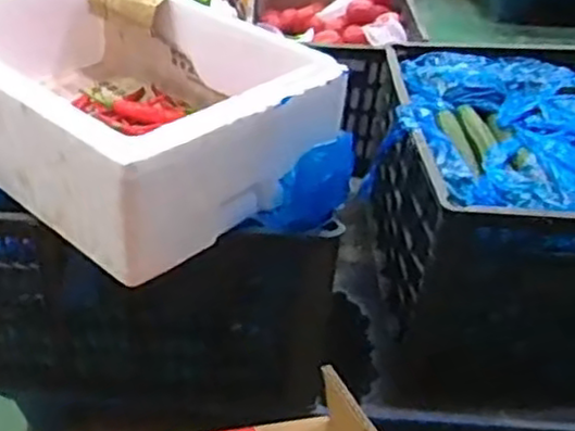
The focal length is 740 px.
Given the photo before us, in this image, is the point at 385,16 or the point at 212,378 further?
the point at 385,16

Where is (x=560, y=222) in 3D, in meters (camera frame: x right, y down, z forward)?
(0.305, 0.008, 0.881)

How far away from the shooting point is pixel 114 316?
89.1 centimetres

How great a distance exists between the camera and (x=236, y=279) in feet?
2.807

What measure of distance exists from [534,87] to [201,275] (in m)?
0.623

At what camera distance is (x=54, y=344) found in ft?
3.042

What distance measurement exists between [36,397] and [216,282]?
352 millimetres

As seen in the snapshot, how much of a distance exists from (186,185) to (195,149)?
0.038m

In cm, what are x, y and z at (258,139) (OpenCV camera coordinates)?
(-3.2, -7.7, 75.3)

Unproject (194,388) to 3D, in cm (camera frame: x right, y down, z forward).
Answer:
(-13.0, 23.7, 100.0)

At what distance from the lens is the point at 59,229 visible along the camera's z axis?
0.757 meters

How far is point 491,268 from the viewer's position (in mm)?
943

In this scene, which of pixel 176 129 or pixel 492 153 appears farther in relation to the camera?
pixel 492 153

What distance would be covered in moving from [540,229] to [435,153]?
165 millimetres

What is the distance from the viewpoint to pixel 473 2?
2.697m

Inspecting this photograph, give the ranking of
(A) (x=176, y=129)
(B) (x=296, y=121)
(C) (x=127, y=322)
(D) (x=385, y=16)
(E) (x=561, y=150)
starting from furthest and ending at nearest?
(D) (x=385, y=16) → (E) (x=561, y=150) → (C) (x=127, y=322) → (B) (x=296, y=121) → (A) (x=176, y=129)

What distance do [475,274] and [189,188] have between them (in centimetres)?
41.7

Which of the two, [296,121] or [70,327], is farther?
[70,327]

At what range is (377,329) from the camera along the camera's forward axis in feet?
3.648

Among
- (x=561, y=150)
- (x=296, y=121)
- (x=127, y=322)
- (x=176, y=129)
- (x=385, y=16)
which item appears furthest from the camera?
(x=385, y=16)

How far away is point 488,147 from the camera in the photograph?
40.83 inches

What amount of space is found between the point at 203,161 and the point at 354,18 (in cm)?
89.8

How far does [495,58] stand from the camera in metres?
1.241
